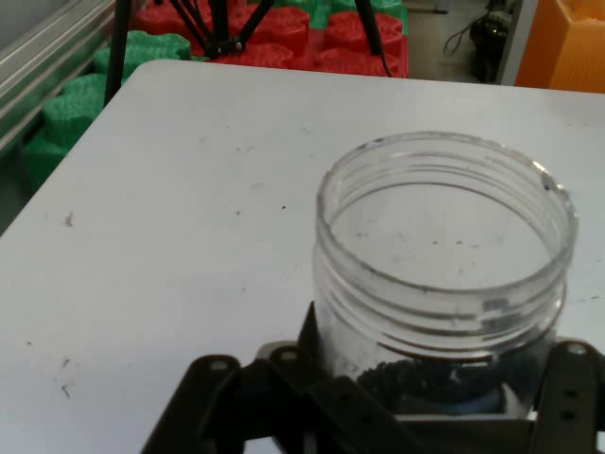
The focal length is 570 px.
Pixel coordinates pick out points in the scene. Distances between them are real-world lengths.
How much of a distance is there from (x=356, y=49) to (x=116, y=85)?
1.208ft

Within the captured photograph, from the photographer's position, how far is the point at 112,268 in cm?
39.2

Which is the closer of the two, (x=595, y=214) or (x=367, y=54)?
(x=595, y=214)

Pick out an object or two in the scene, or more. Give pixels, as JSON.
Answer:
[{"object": "jar", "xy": [445, 274]}]

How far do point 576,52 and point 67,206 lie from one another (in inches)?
22.39

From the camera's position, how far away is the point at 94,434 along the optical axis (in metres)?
0.296

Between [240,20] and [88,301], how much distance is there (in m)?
0.675

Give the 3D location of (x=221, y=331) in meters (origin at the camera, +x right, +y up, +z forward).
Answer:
(-0.049, -0.064, 0.351)

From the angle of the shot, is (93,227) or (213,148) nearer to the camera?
(93,227)

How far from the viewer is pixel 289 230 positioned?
0.429 meters

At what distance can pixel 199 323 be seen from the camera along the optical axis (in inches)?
14.01

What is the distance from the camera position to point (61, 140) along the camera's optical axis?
67.8 cm

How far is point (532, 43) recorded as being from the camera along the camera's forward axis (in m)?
0.769

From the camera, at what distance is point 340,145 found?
1.735ft

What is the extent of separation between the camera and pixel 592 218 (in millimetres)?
450

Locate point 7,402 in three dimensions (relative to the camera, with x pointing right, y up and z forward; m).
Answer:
(-0.158, -0.094, 0.309)

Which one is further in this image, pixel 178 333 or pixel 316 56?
pixel 316 56

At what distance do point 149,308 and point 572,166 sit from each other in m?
0.380
